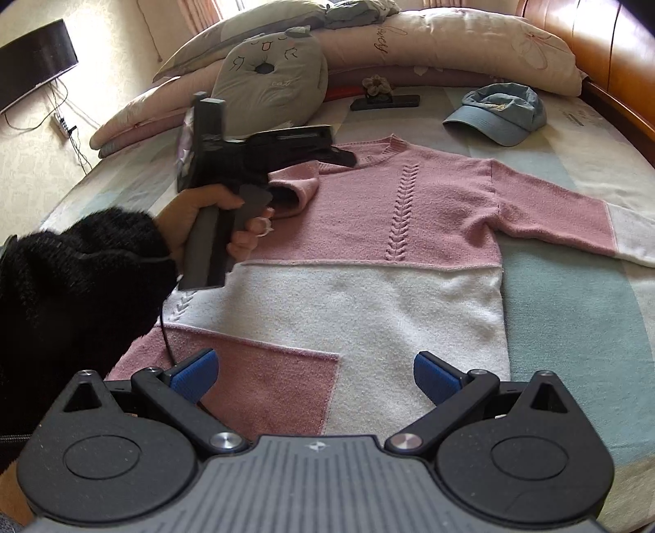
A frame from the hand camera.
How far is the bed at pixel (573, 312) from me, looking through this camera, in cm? 20.9 centimetres
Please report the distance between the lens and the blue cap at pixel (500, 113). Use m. 0.415 metres
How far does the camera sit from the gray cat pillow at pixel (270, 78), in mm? 596 millimetres
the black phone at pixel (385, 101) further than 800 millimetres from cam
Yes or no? no
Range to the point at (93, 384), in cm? 7.0 centimetres
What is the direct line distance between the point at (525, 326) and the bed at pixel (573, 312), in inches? 2.4 inches
